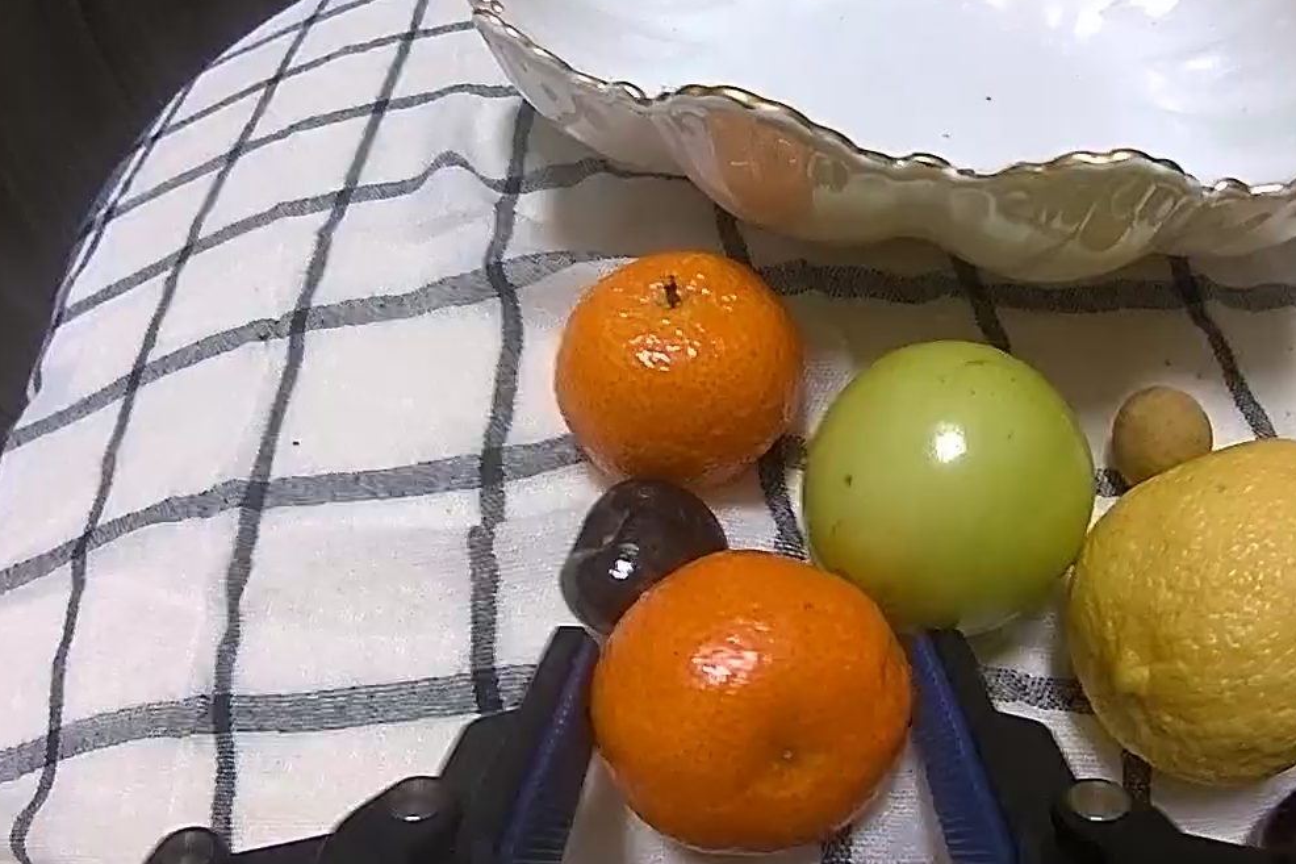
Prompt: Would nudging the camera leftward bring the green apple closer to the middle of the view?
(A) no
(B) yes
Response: A

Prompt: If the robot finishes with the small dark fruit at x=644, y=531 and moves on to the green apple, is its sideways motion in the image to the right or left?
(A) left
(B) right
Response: B

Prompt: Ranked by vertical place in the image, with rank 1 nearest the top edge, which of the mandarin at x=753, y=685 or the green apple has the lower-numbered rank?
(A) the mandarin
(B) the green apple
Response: B

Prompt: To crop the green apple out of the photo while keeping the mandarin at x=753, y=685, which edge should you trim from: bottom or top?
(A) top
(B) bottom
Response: A

